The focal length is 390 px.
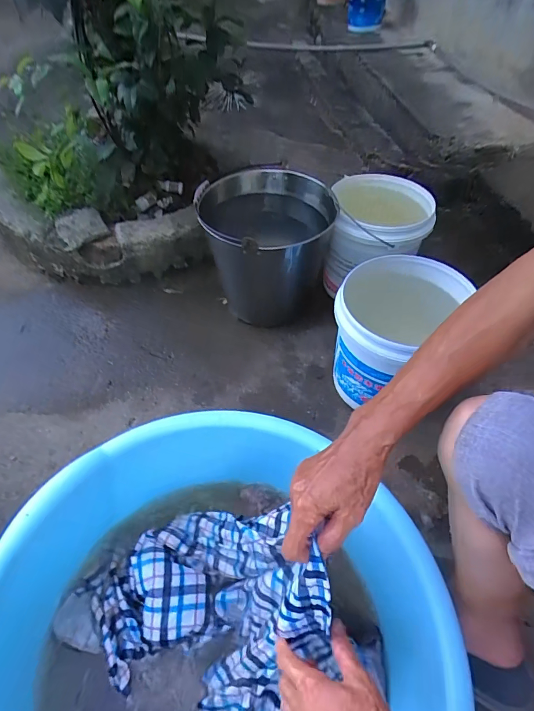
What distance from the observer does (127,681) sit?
51.5 cm

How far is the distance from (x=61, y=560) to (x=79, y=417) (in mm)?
351

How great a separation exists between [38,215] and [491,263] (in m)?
1.536

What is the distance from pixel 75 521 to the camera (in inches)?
22.95

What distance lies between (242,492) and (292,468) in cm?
11.2

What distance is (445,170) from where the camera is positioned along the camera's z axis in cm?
160.9

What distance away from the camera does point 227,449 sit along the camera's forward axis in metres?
0.654

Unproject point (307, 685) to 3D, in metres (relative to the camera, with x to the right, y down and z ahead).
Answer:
(0.039, 0.313, 0.369)

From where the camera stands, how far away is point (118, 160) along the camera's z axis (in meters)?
1.045

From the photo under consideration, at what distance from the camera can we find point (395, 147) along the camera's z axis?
2338mm

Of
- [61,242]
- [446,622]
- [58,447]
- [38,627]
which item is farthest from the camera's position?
[61,242]

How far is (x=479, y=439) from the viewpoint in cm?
30.6

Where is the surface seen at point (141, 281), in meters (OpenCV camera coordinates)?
(-0.353, -0.209, 1.097)

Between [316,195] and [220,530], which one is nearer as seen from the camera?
[220,530]

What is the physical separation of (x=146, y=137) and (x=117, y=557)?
93.5cm

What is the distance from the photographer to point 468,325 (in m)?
0.333

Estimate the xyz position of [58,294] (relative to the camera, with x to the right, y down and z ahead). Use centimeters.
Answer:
(-59.0, -17.4, 110.1)

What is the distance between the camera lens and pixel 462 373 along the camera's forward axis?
0.336 meters

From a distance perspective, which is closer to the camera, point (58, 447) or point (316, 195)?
point (58, 447)

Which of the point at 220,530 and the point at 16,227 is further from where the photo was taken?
the point at 16,227

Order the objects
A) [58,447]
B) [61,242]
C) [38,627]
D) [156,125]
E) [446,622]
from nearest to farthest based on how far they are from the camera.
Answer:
[446,622], [38,627], [58,447], [156,125], [61,242]

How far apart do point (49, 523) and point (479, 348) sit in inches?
23.24

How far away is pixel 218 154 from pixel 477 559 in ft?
4.928
